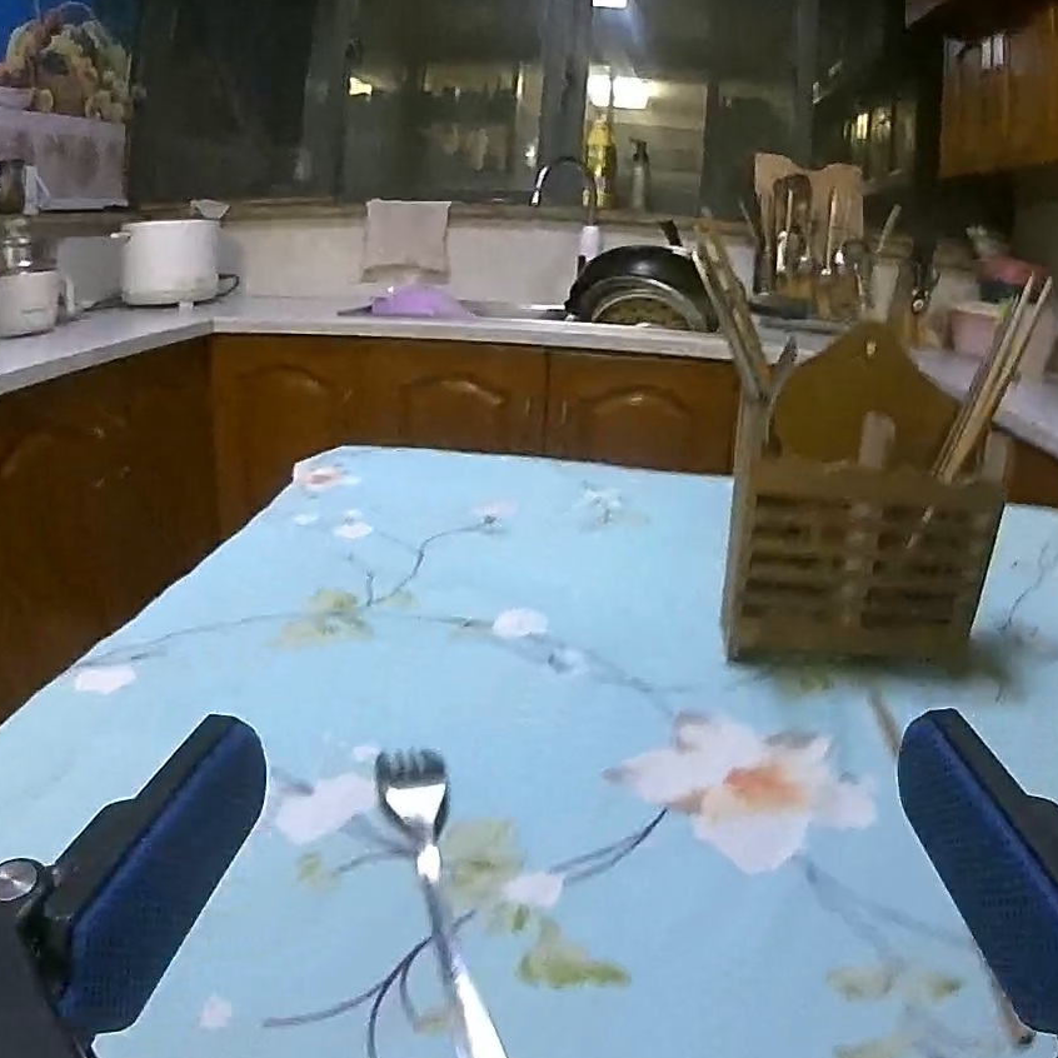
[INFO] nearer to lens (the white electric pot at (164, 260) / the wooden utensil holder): The wooden utensil holder
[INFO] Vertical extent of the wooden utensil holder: 10 centimetres
